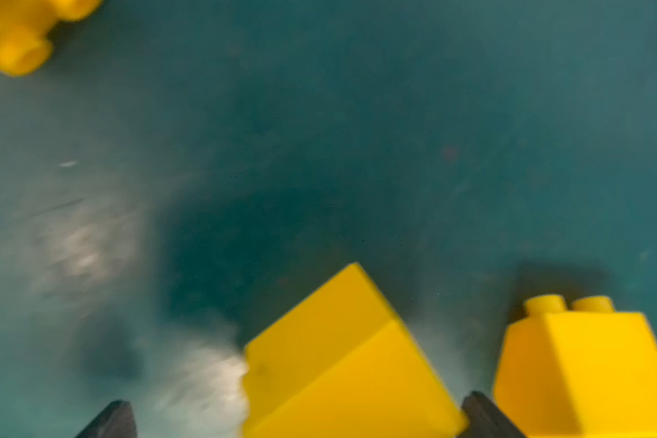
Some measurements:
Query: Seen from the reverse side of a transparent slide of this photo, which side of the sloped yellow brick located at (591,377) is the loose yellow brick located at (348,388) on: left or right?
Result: right
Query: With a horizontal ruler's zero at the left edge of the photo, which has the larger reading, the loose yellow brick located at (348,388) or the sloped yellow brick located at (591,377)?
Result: the sloped yellow brick
